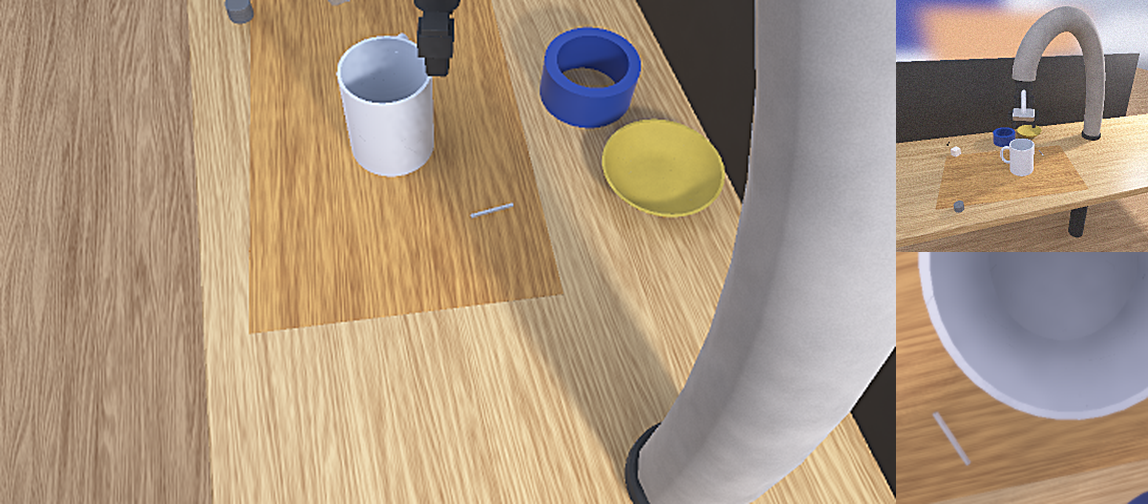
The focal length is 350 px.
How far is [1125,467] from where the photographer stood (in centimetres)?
24.7

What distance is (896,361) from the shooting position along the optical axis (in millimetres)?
234

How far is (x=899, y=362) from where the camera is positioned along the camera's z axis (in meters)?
0.23

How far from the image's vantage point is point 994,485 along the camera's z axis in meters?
0.26

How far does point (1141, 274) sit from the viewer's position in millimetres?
188
